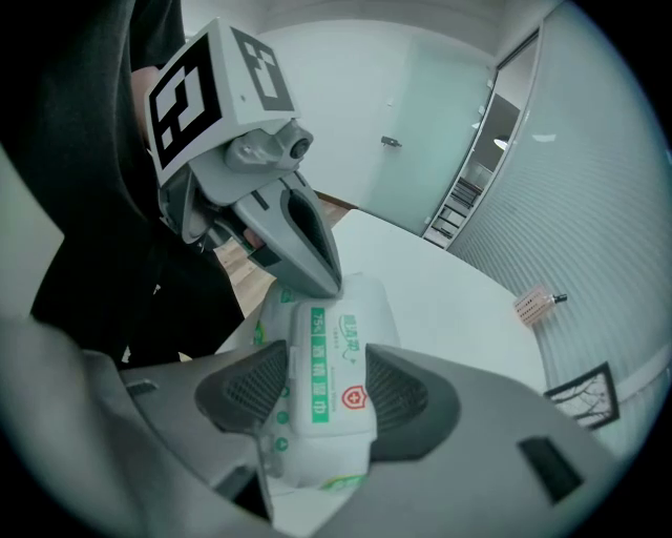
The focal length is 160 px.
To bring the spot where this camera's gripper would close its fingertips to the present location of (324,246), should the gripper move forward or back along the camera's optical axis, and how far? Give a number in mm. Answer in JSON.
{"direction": "forward", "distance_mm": 25}

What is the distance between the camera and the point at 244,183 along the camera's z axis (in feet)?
0.243

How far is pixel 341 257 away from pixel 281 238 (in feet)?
0.544

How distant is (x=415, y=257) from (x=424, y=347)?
18.2 centimetres

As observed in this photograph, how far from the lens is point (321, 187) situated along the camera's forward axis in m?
2.132

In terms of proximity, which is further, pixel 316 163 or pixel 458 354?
pixel 316 163

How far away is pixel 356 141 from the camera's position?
5.172ft

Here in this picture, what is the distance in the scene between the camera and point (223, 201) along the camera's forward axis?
0.212 ft

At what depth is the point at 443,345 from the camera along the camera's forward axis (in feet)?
0.560

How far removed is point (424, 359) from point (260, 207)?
125 millimetres

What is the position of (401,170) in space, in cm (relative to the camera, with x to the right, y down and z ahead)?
(82.9, -112.3, 156.8)

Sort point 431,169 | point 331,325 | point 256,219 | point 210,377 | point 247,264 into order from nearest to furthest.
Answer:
point 210,377, point 256,219, point 331,325, point 247,264, point 431,169

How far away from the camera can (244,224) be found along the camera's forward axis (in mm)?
85

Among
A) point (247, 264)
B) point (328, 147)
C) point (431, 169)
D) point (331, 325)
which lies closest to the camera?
point (331, 325)

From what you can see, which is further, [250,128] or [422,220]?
[422,220]

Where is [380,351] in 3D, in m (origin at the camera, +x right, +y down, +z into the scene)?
(0.032, 0.054, 0.092)

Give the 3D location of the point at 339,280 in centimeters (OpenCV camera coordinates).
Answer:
(0.8, 1.1, 13.2)

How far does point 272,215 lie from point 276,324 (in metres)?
0.085

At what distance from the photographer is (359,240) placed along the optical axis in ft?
0.968

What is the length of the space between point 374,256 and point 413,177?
186.5 cm

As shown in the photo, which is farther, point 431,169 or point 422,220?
point 422,220

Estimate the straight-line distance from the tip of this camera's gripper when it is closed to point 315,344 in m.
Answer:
0.011

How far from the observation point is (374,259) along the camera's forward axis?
26.5 centimetres

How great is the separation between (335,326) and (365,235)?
0.229 meters

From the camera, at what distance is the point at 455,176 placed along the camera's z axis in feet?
4.341

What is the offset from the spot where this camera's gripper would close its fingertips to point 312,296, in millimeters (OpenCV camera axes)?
(-7, -29, 18)

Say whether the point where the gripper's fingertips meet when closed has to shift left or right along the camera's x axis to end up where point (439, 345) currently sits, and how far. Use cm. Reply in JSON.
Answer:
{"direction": "right", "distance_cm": 15.0}
